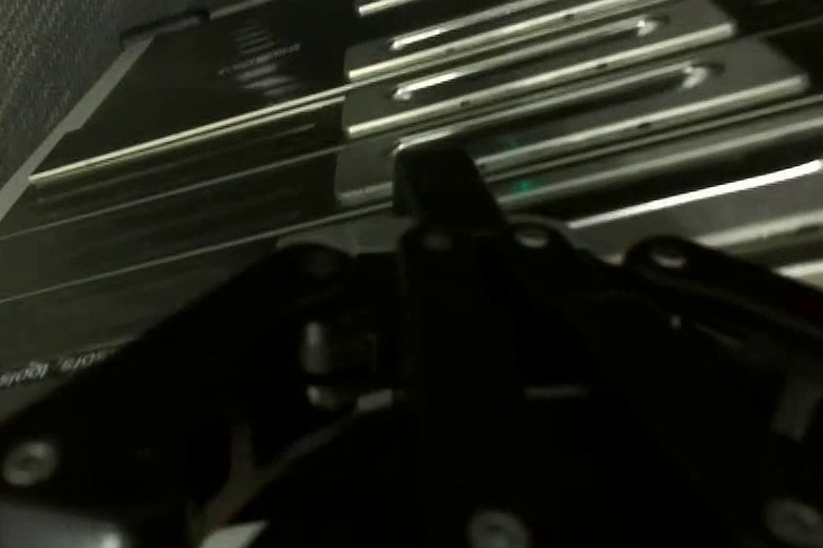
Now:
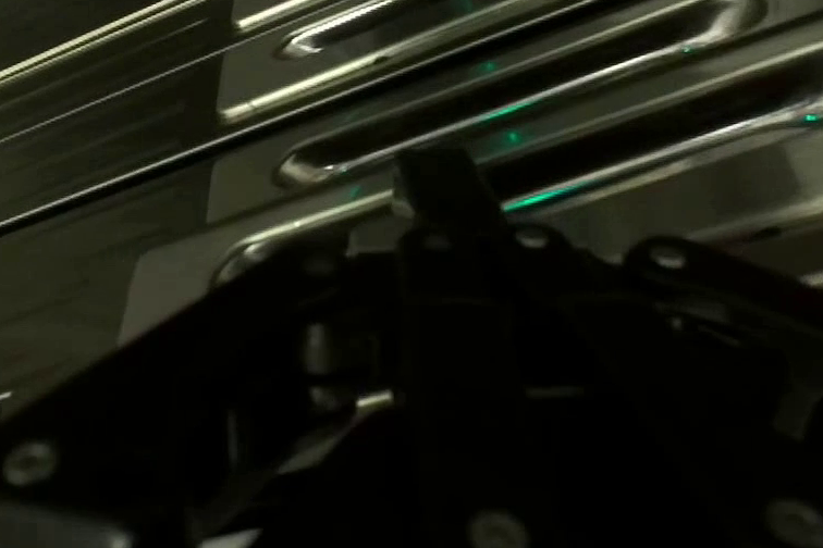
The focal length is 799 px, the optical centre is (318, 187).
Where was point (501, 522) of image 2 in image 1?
on the gripper
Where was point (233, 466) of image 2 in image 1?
on the gripper
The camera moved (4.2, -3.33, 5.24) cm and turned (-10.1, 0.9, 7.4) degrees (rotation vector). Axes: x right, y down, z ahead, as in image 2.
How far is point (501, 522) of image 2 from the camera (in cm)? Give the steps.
Match in image 1: it moves with the camera, so can't triangulate
Depth ≈ 7.0 cm
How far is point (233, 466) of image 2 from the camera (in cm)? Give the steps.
Match in image 1: it moves with the camera, so can't triangulate
Depth ≈ 10.6 cm
